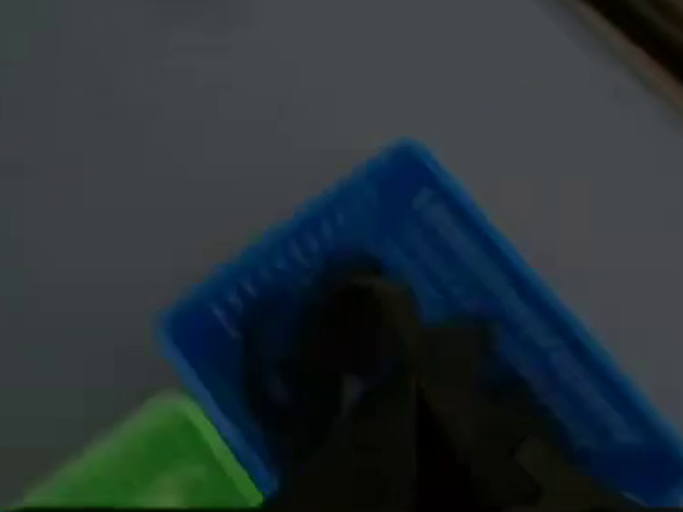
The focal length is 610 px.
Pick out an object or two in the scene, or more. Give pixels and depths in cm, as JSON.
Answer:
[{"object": "blue basket", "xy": [503, 313], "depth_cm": 23.0}]

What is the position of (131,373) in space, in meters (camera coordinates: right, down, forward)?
(-0.085, 0.048, 0.247)

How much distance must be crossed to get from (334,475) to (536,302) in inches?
6.63

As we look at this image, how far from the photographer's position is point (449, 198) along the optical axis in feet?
0.734

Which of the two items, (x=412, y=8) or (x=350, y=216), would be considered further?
(x=412, y=8)

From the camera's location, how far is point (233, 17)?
0.299m

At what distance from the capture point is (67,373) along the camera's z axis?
0.245 m

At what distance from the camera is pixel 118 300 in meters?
0.255

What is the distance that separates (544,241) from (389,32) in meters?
0.127

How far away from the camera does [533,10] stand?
31.0cm

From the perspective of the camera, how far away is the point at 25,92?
0.923 feet

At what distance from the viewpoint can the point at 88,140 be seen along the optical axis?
27.6 cm

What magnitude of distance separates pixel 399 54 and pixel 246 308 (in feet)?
0.503

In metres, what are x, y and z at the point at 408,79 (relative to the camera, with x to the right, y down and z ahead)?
(0.032, -0.085, 0.295)

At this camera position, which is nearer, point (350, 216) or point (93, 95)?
point (350, 216)

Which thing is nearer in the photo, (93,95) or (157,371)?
(157,371)

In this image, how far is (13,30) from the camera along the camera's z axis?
29.0 centimetres

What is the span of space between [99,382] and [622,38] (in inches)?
11.69
